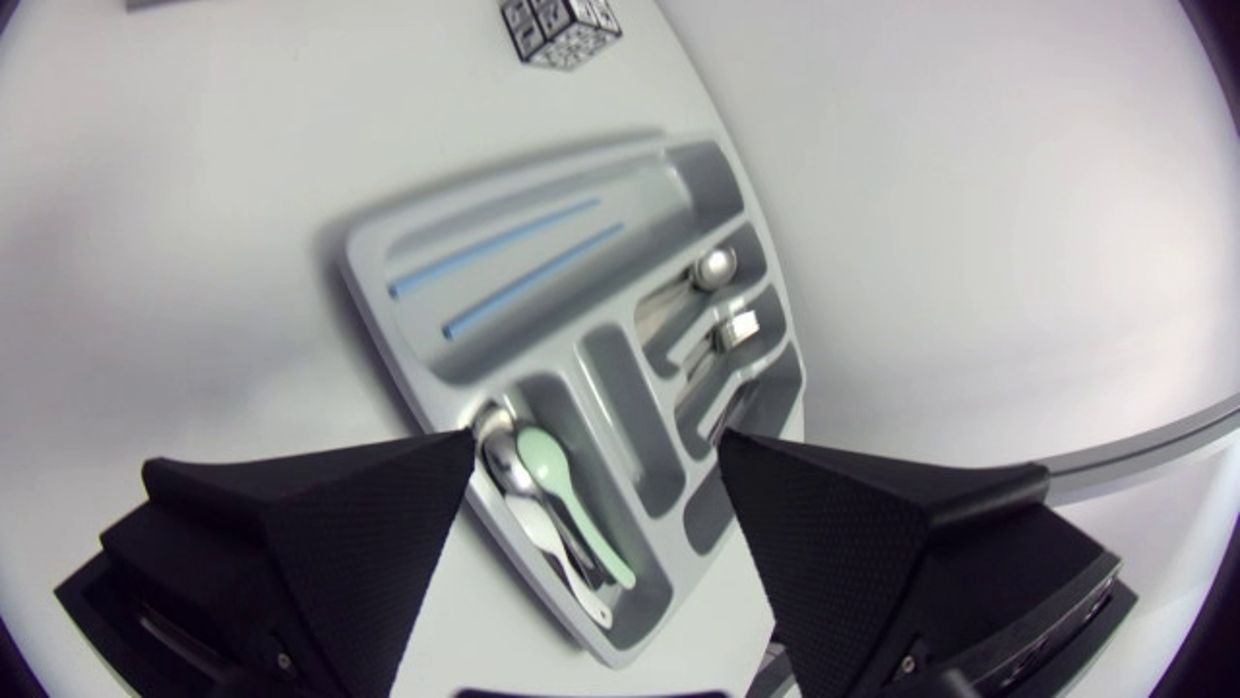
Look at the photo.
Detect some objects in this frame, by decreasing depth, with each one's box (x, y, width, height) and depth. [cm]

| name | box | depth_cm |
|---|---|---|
| metal spoon | [636, 246, 102, 97] | 40.0 |
| black and white cube | [500, 0, 122, 70] | 26.4 |
| gray cutlery tray | [343, 138, 461, 529] | 24.9 |
| mint green spoon | [515, 427, 121, 162] | 21.6 |
| blue chopstick | [442, 223, 182, 116] | 21.5 |
| metal spoon | [504, 494, 108, 134] | 20.6 |
| metal spoon | [480, 428, 123, 159] | 20.1 |
| blue chopstick | [388, 198, 213, 101] | 20.0 |

